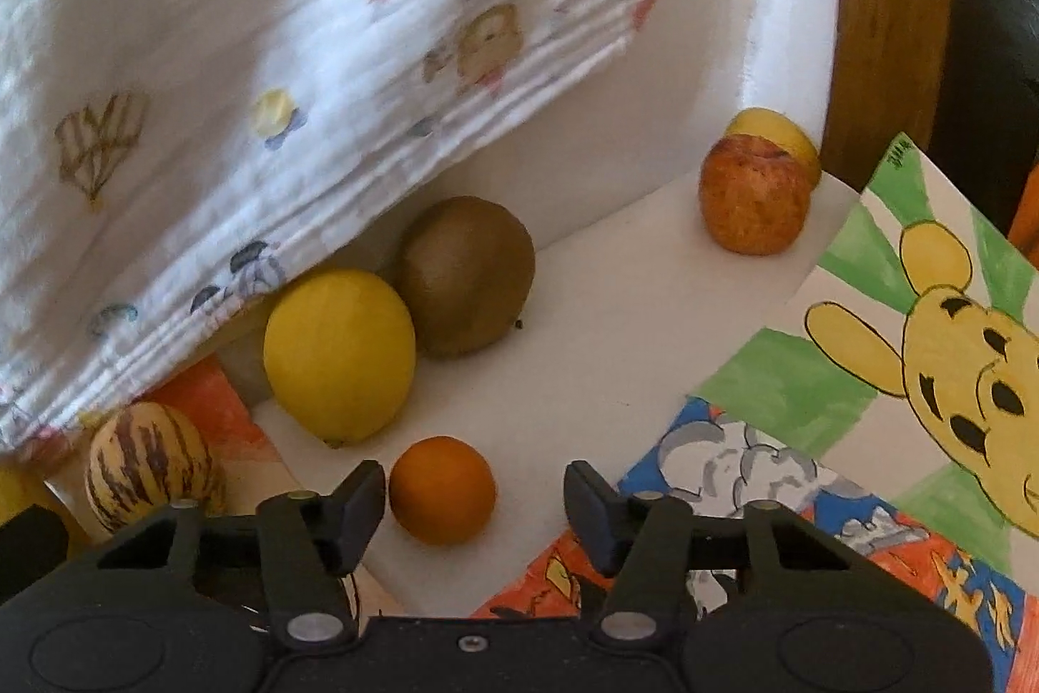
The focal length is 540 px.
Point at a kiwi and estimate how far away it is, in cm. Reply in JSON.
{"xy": [467, 275], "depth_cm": 19.7}
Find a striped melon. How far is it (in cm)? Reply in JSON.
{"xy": [149, 467], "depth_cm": 13.6}
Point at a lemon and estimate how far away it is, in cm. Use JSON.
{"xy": [340, 356], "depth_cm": 17.3}
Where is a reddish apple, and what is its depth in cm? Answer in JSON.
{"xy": [753, 195], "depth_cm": 22.8}
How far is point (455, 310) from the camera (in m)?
0.20
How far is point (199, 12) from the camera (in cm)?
11.3
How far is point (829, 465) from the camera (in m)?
0.15
